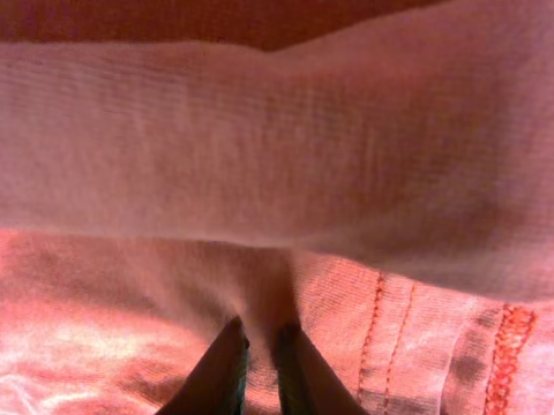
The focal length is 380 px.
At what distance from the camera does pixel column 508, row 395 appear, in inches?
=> Roughly 3.5in.
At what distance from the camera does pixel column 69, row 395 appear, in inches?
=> Roughly 4.7in.
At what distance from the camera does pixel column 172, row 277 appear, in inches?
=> Roughly 3.6in.
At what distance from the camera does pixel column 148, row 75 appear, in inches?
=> Roughly 2.6in.
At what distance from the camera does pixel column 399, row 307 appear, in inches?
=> Roughly 3.4in.
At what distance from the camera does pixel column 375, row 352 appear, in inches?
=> Roughly 3.6in.
